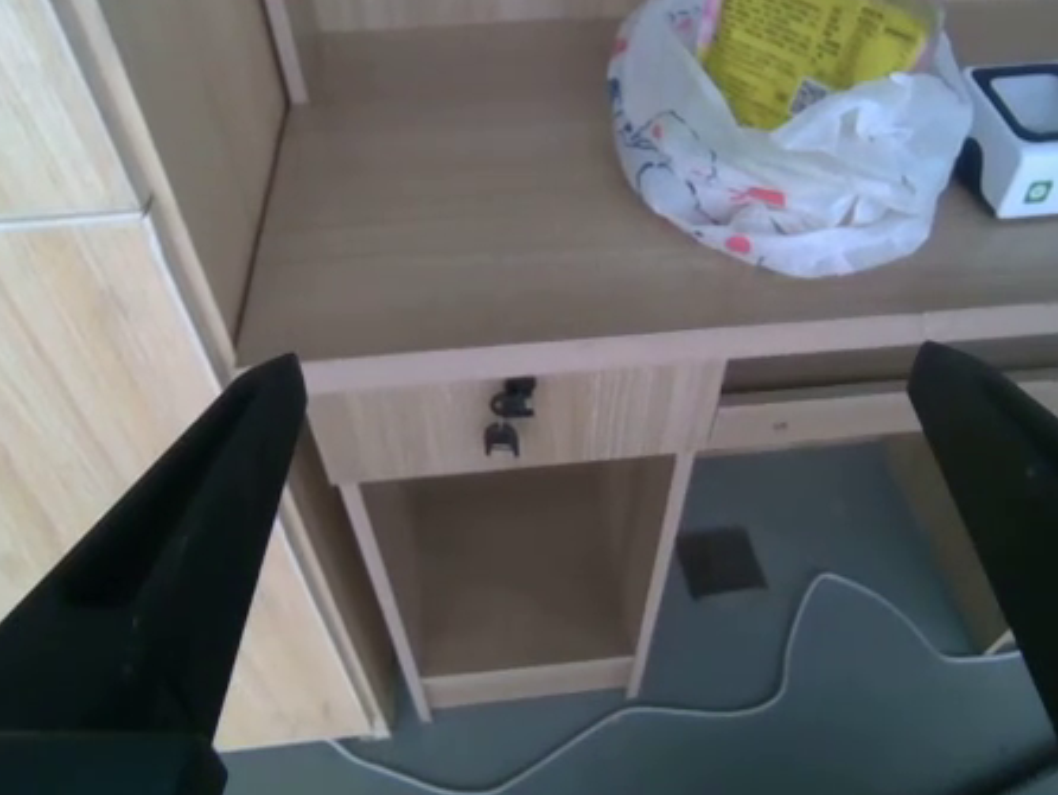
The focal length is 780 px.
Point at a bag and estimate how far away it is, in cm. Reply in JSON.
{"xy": [802, 195], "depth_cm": 49.0}
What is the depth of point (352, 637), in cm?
77.7
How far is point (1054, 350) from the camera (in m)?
0.61
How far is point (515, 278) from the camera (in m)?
0.53
